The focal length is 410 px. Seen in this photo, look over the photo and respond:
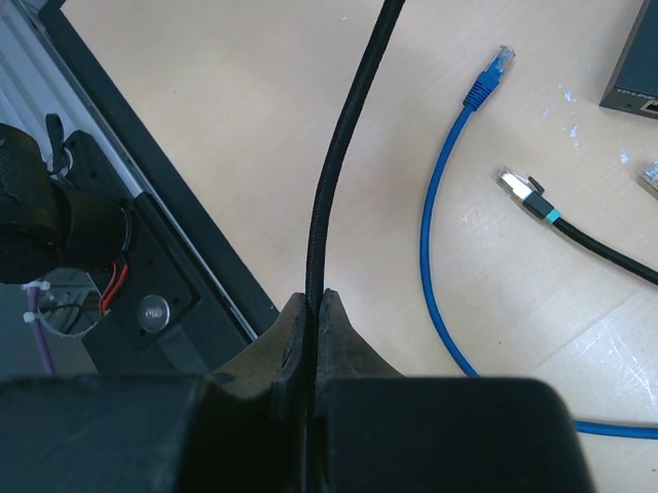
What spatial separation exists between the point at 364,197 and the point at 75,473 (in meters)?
0.265

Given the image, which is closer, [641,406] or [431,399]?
[431,399]

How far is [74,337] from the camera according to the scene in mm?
350

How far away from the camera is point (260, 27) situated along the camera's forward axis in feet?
1.065

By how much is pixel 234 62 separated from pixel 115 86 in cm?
12.6

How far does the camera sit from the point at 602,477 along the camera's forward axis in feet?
0.750

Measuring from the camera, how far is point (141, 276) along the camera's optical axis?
0.325 m

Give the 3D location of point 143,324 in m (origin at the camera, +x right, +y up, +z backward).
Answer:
(-0.149, -0.059, -0.321)

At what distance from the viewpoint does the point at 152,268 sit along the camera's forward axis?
32.3 cm

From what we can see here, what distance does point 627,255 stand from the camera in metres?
0.235

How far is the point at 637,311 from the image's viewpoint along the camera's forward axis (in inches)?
9.09

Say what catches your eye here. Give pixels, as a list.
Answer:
- black cable [339,154]

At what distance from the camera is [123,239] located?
0.321 metres

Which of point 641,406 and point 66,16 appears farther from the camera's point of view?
point 66,16

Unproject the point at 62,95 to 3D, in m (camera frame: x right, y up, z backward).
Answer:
(-0.256, 0.148, -0.383)

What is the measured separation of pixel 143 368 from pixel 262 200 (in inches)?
6.50

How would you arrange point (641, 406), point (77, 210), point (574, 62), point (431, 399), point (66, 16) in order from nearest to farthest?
point (431, 399)
point (641, 406)
point (574, 62)
point (77, 210)
point (66, 16)

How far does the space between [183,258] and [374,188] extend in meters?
0.158
